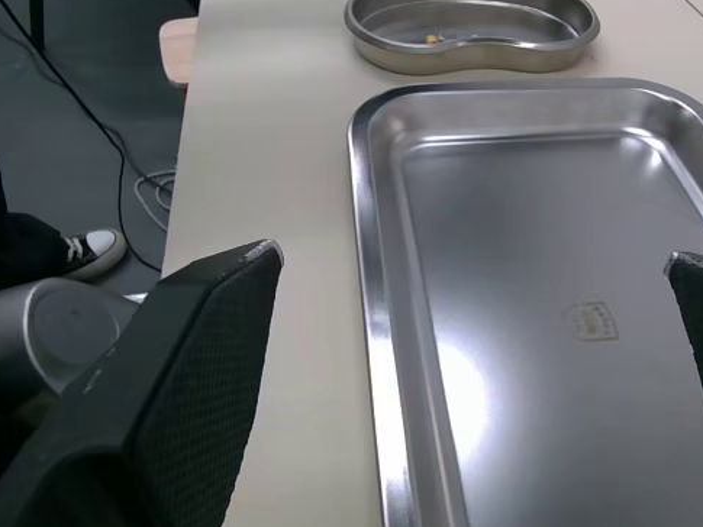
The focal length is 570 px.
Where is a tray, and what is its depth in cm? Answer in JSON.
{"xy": [438, 22], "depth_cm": 41.4}
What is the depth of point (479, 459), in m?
0.20
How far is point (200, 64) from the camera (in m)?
0.37
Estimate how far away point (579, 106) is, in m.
0.33
